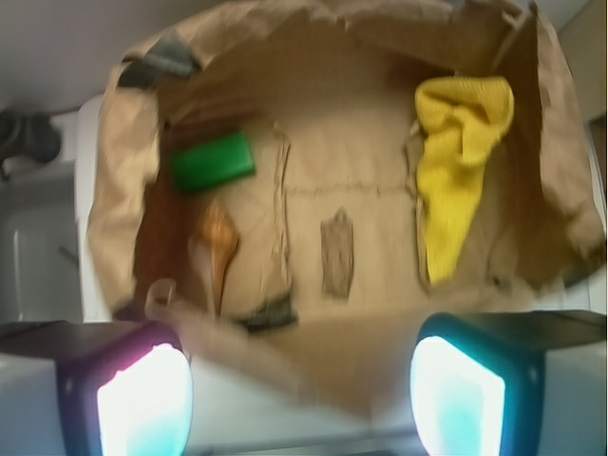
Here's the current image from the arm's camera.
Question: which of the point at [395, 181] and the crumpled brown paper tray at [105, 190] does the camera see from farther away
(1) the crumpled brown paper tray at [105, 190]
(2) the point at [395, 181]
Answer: (2)

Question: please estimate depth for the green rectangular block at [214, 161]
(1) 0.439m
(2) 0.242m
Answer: (2)

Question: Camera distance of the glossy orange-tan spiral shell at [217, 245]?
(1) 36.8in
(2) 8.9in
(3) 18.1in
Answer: (2)

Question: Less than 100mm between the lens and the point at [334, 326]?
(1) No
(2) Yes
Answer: (1)

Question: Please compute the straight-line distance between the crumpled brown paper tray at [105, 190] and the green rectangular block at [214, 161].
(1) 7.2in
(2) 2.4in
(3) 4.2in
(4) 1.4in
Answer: (3)

